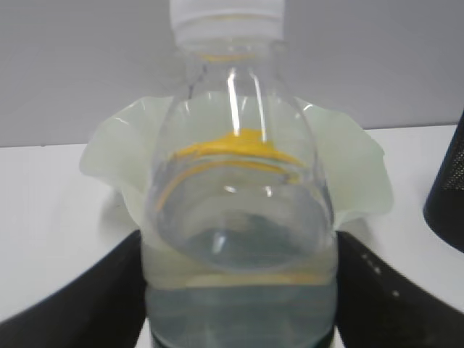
How far would the fingers have to move in a straight line to touch the plate near column 117, row 155? Round it. Write numbers in words. Answer: Seventeen centimetres.
